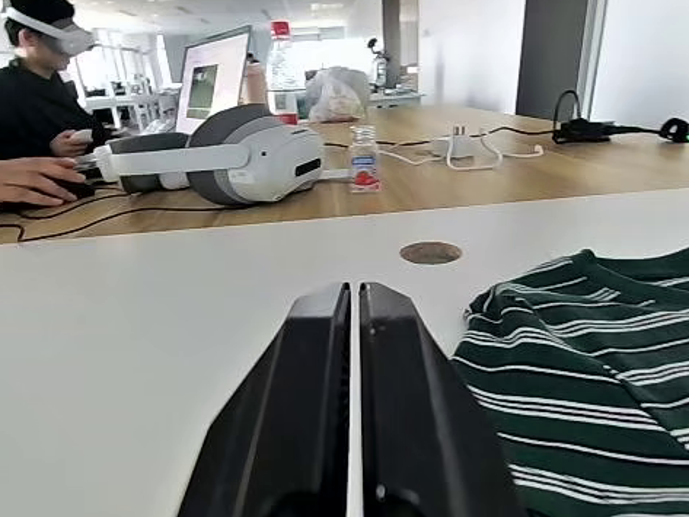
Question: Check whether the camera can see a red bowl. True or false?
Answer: False

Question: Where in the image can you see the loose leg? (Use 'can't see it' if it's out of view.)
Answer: can't see it

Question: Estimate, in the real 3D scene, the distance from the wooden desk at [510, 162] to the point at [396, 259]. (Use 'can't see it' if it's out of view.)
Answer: approx 41.0 cm

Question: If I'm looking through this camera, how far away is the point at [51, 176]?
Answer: It's about 61.9 cm away.

